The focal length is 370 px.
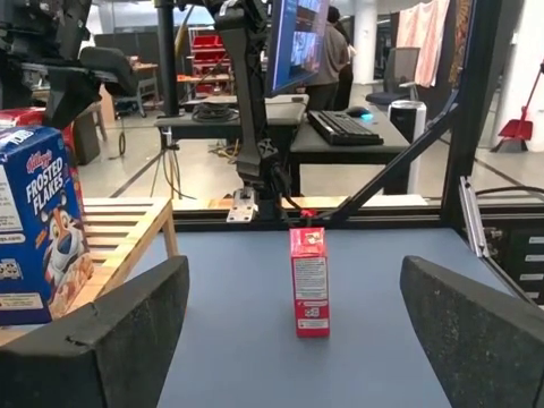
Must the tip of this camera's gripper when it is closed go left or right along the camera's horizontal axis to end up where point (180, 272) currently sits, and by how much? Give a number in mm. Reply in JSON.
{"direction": "left", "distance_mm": 31}

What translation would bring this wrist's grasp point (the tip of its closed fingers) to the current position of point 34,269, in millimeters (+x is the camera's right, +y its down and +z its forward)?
(-157, 21, 115)

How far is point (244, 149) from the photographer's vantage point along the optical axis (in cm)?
67.7

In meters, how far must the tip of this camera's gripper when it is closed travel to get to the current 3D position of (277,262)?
0.517

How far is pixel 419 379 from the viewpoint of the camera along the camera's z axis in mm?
395

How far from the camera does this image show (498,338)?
69 millimetres

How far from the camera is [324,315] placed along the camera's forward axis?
1.443 ft

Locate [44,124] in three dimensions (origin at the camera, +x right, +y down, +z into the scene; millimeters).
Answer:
(-221, -78, 348)

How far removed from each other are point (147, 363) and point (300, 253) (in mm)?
343

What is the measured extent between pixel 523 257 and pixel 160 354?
82.7 cm

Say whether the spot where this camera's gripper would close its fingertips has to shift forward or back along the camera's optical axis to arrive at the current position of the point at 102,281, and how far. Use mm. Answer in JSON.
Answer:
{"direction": "forward", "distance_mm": 180}

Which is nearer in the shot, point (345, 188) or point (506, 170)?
point (345, 188)

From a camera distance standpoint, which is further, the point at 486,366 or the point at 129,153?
the point at 129,153

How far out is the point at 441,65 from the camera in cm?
461.1

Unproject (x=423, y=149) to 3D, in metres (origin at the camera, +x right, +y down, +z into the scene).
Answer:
(0.270, -0.098, 0.663)

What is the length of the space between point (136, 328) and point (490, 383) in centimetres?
7.0

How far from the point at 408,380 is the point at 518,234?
47.3cm

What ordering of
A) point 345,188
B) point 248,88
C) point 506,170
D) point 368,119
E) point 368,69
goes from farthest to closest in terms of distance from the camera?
1. point 368,69
2. point 506,170
3. point 345,188
4. point 368,119
5. point 248,88

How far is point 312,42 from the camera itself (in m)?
1.234

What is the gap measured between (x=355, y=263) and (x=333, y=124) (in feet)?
2.370

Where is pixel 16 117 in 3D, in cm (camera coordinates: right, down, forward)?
(-23.3, -7.9, 32.6)

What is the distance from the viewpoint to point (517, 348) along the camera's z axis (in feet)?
0.213

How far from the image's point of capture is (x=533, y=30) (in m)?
3.486

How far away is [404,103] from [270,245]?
1.375 meters

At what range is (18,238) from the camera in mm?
216

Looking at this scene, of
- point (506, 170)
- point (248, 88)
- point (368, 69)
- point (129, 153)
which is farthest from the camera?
point (368, 69)
